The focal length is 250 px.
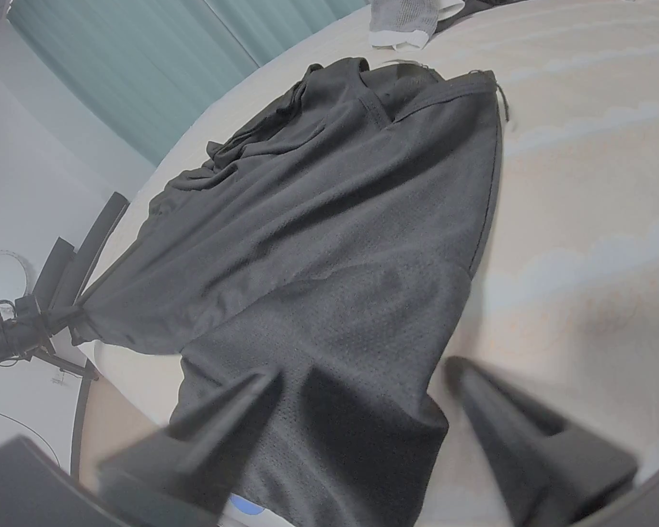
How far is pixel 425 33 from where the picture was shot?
0.214 m

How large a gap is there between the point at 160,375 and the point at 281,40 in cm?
178.0

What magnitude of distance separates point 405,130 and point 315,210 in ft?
0.245

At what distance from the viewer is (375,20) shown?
259mm

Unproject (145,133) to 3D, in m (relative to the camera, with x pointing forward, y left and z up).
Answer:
(1.869, 1.763, 1.163)

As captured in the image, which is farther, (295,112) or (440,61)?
(295,112)

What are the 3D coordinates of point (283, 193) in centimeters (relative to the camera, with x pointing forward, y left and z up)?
(18.2, 3.6, 5.2)

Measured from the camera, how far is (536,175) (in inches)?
3.47

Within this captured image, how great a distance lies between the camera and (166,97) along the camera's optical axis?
155.4cm

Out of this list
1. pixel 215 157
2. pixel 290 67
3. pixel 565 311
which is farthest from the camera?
pixel 290 67

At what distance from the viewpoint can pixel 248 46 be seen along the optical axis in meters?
1.223

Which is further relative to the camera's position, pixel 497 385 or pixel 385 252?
pixel 385 252

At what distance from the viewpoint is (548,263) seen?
0.238 ft

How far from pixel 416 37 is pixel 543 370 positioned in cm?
35.2

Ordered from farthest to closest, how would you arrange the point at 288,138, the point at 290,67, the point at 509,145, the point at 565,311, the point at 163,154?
the point at 163,154 > the point at 290,67 > the point at 288,138 > the point at 509,145 > the point at 565,311

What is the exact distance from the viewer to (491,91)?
4.08 inches

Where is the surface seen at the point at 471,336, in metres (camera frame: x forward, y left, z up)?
(0.081, -0.051, -0.028)

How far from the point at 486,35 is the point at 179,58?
204.8cm

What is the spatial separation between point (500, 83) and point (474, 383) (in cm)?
19.7

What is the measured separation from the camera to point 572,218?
0.072 metres

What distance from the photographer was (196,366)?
0.518ft

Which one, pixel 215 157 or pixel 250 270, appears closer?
pixel 250 270

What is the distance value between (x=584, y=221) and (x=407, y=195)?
83mm
